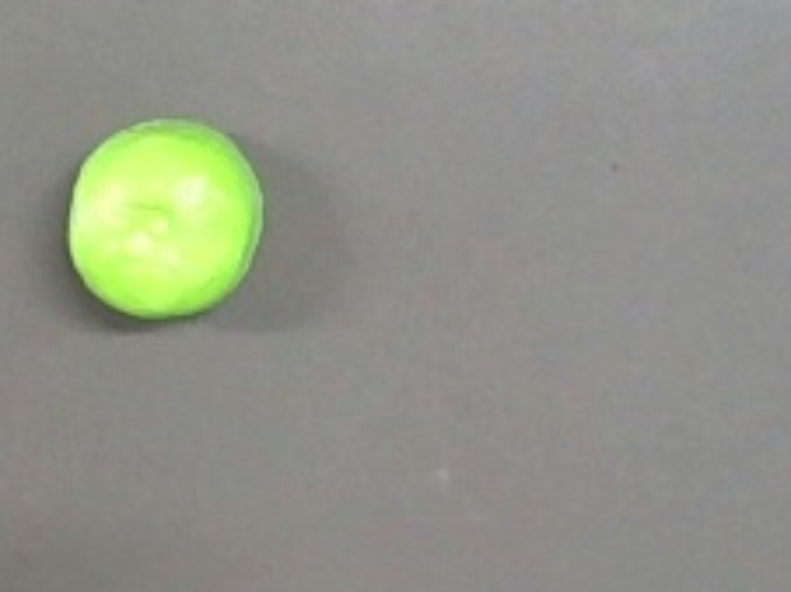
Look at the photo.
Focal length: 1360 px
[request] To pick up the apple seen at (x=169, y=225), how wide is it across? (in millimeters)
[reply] 72
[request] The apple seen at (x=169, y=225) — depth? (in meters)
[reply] 0.478
